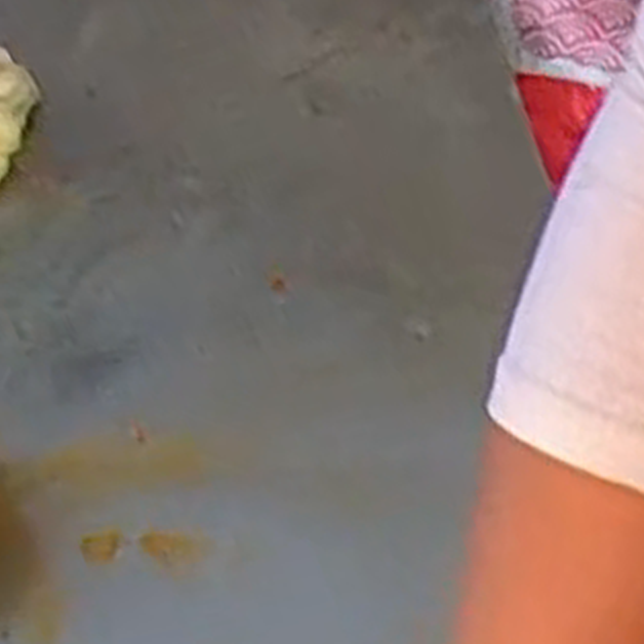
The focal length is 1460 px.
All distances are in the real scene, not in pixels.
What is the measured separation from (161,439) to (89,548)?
8.1 centimetres

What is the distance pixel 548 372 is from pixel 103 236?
33.9cm

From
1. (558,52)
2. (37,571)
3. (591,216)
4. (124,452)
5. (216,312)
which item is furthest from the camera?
(558,52)

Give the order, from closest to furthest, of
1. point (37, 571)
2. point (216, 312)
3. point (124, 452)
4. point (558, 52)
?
1. point (37, 571)
2. point (124, 452)
3. point (216, 312)
4. point (558, 52)

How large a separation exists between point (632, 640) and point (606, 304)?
9.3cm

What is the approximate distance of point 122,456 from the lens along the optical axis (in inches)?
23.30

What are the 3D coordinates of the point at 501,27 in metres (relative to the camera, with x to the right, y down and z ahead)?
(0.103, -0.168, 0.853)

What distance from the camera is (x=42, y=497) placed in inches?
22.02

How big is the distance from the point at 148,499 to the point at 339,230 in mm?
193

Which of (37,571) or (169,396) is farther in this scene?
(169,396)

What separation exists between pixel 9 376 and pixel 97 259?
0.07 m

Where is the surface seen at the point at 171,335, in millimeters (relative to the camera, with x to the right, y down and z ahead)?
(-67, 6, 653)

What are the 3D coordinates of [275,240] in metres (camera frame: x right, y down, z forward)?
(-0.022, -0.038, 0.694)

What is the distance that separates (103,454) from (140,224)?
5.19 inches

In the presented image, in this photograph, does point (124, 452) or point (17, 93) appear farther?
point (17, 93)

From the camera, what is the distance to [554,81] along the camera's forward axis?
2.796 ft

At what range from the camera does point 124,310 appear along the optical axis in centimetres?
65.5

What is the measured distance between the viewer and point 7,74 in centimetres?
69.4

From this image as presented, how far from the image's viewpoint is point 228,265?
2.230ft

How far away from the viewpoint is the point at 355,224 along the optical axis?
71.7 cm

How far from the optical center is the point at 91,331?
2.118 ft

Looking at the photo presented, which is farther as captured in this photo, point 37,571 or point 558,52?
point 558,52

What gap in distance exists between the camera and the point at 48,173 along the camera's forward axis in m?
0.71
